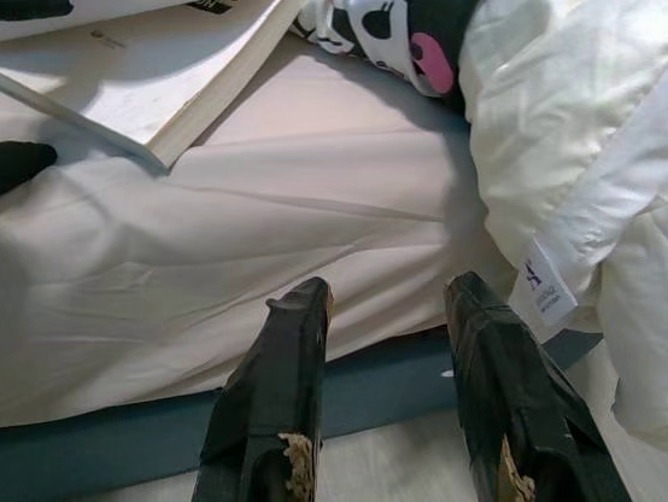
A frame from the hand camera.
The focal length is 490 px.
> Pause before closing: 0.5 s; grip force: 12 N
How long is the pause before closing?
The pause before closing is 0.5 s.
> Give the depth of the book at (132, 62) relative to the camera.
24.1 cm
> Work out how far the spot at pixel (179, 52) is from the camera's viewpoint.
24.6 cm
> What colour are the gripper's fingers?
The gripper's fingers are black.
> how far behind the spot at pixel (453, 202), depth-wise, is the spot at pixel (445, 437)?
34.1 cm
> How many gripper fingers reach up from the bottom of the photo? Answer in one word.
Two
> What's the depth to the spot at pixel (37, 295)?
26.1 cm
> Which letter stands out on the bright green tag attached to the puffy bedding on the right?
The tag is white rather than green, and a large letter A stands out on it.
